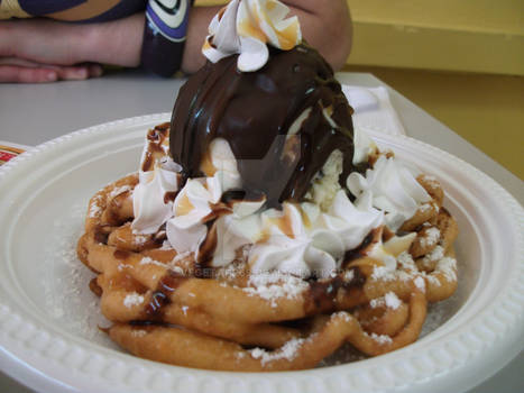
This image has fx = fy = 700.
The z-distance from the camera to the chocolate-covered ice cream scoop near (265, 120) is 276 millimeters.
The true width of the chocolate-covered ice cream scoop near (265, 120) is 72 millimeters.
